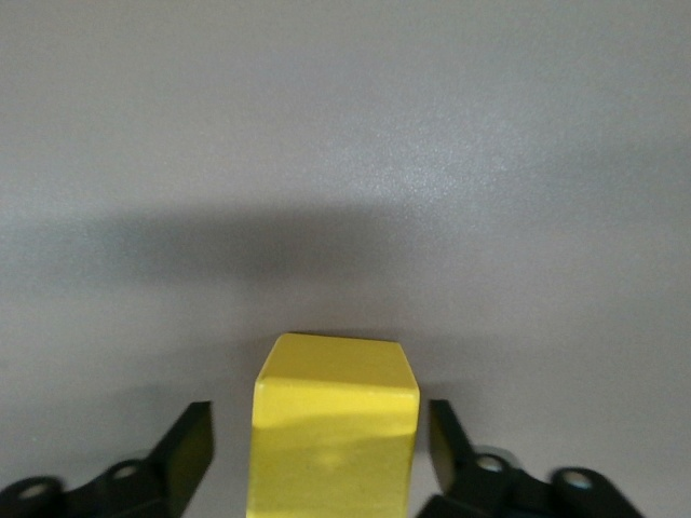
- Checking: how far is pixel x=93, y=200 from pixel x=604, y=502 (inches)? Round it. Number only.
= 7
- How far is pixel x=334, y=357 from where the picture was taken (inches)? Round it. Number only.
= 6
- What's the length of the vector from pixel x=672, y=119 to pixel x=269, y=26 (inches)? Round it. Number only.
= 6
- So how far away from us is pixel x=672, y=119 in this picture (inches)? Round it. Number only.
= 6
- pixel x=604, y=502 further from lens than pixel x=93, y=200
= no
- I'd like the distance from the camera to pixel x=269, y=26. Measure in inches. Round it. Number only.
= 6
